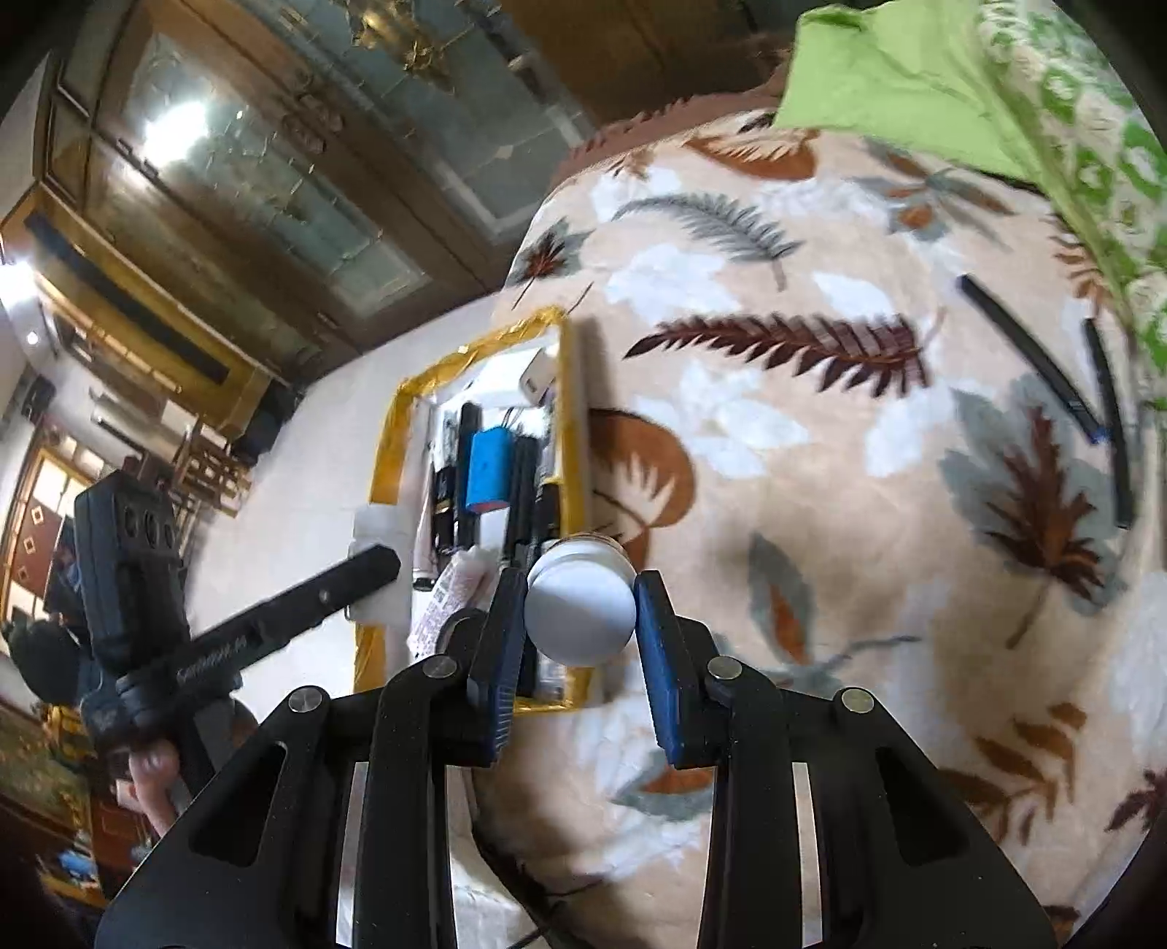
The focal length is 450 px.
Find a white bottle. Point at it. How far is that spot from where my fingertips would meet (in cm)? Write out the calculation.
Where the fingertips would meet: pixel (580, 602), depth ≈ 12.9 cm
White bottle: pixel (580, 610), depth ≈ 11.0 cm
Forward = object depth - fingertip depth = 11.0 - 12.9 = -1.9 cm
Right of the fingertips ≈ 0.0 cm
Down from the fingertips ≈ -0.3 cm
Total distance = √(forward² + right² + down²) = √((-1.9)² + 0.0² + (-0.3)²) = 1.9 cm
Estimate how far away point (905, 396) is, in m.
0.205
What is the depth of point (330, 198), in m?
1.101
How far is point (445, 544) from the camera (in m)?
0.320
